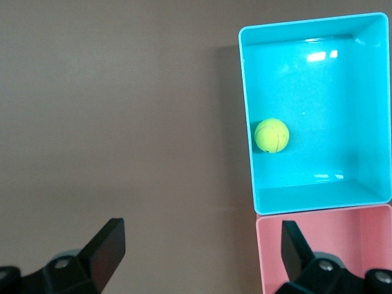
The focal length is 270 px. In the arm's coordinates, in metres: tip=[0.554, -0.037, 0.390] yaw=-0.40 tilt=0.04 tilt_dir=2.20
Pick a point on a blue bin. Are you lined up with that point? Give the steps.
Blue bin: pixel (311, 23)
Going straight down, the gripper lands at: (221, 141)
Gap right in the picture ≈ 0.149 m
Gap up in the picture ≈ 0.201 m
Picture right, in the arm's axes = (cos(yaw), sin(yaw)) = (cos(-0.40), sin(-0.40)) = (0.921, -0.389)
Picture up, in the arm's axes = (-sin(yaw), cos(yaw)) = (0.389, 0.921)
Move = gap right × picture right + gap up × picture up = 0.149 × (0.921, -0.389) + 0.201 × (0.389, 0.921) = (0.215, 0.127) m
Target = tip + move = (0.554, -0.037) + (0.215, 0.127) = (0.769, 0.090) m
Length of the move = √(0.215² + 0.127²) = 0.250 m
Lined up (within 0.02 m)? 0.250 ≥ 0.02, so no
